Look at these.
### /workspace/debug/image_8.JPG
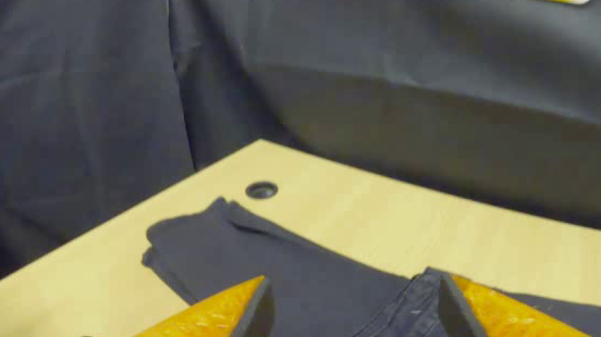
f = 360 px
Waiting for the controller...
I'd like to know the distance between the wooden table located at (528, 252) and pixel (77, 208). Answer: Roughly 100.9 cm.
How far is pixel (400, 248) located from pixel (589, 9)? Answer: About 44.7 cm, straight-line.
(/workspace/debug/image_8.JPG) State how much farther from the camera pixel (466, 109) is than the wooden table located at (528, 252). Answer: Depth difference is 7.0 cm.
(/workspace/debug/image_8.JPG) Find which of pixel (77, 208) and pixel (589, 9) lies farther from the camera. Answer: pixel (77, 208)
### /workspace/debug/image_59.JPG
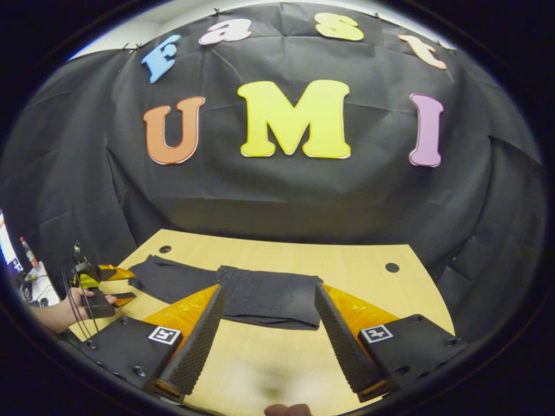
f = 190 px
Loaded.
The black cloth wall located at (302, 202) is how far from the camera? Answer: About 63.3 cm.
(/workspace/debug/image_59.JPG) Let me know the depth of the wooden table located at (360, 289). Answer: The wooden table located at (360, 289) sits about 45.7 cm away.
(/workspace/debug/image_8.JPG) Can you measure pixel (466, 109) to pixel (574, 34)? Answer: Close to 20.6 cm.
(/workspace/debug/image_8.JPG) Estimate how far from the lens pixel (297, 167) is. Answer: Somewhere near 65.4 cm.
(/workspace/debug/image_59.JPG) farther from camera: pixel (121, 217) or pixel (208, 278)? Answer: It's pixel (121, 217).
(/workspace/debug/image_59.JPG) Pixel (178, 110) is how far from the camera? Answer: 57.8 cm from the camera.
